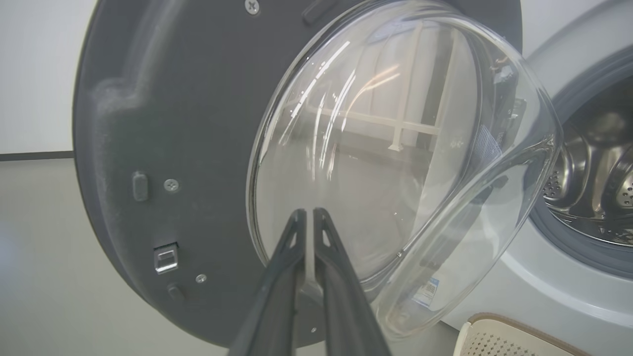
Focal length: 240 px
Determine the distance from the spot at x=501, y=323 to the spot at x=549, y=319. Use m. It's about 0.077 meters.
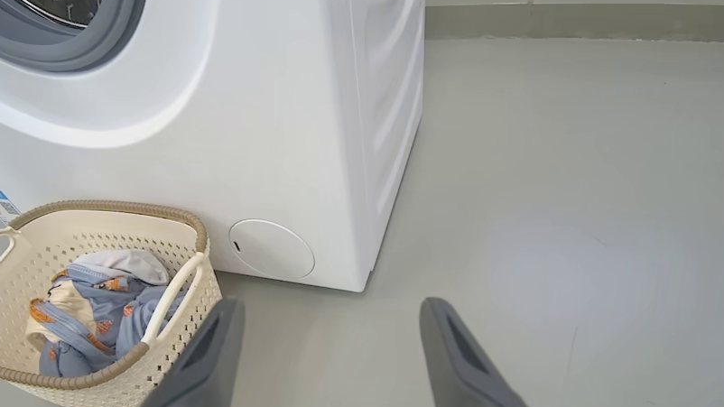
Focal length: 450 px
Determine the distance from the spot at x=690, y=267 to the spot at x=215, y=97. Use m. It's about 0.537 meters.
